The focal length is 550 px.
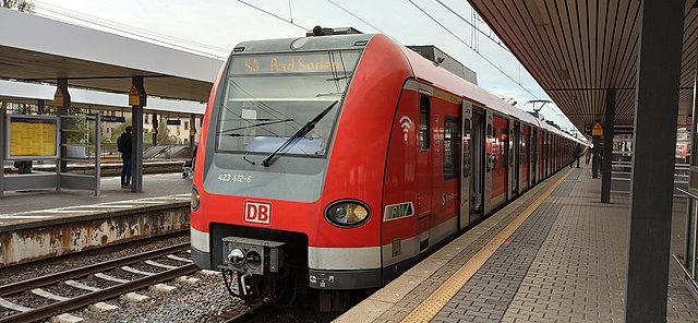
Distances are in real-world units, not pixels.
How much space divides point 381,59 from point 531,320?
2.76 metres

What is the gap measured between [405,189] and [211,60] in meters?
10.2

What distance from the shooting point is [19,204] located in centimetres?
1066

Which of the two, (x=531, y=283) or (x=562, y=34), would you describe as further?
(x=562, y=34)

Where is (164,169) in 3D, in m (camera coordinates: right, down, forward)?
(-8.88, 0.39, 26.28)

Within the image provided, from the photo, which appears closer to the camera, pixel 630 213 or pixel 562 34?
pixel 630 213

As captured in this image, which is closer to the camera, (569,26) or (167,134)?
(569,26)

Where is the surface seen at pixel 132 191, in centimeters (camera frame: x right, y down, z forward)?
(-540, 75, 1366)

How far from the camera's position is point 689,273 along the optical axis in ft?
18.5

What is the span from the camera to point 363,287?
5.12 metres

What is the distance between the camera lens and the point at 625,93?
58.7 feet

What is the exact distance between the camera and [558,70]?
13383 millimetres

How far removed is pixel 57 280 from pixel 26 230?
4.63ft

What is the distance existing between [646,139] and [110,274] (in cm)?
748

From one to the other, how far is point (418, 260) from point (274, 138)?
7.27 feet

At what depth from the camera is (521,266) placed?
21.3 feet

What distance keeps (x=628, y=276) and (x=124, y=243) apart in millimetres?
9168

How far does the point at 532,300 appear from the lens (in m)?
5.12

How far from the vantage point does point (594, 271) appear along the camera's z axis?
6.42 metres

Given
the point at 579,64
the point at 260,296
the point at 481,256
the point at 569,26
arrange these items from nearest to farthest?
1. the point at 260,296
2. the point at 481,256
3. the point at 569,26
4. the point at 579,64

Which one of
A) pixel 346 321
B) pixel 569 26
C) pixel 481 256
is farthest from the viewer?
pixel 569 26

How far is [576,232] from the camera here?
934cm

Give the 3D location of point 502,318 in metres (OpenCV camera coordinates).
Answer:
(1.28, 1.31, 4.58)
